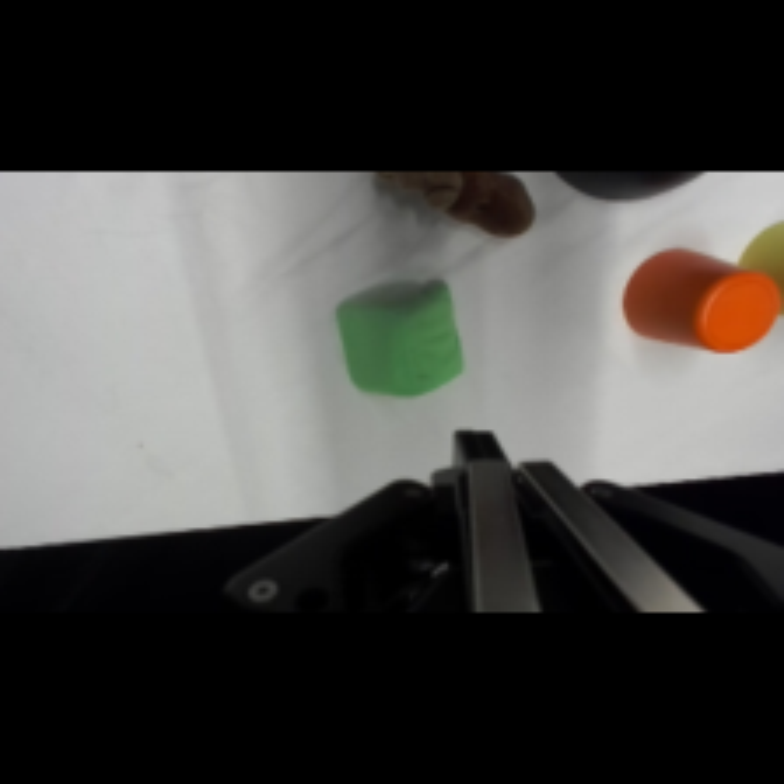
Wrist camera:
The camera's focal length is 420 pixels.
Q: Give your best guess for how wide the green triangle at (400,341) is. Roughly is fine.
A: 10 centimeters.
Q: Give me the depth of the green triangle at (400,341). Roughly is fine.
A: 32 centimeters.
